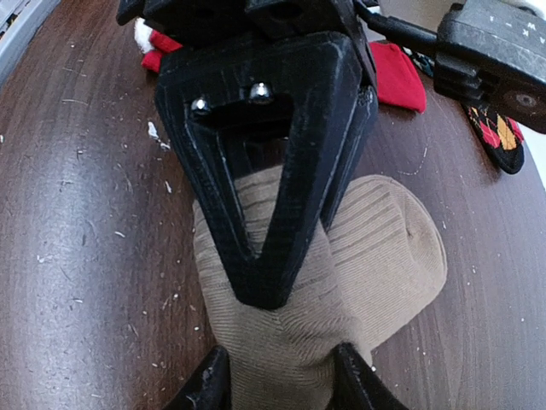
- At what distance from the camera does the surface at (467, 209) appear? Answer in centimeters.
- About 20.8 centimetres.
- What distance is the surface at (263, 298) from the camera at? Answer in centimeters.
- About 8.6 centimetres.
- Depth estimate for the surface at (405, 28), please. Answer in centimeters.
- About 7.3 centimetres.
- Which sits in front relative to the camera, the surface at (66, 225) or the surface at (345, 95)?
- The surface at (345, 95).
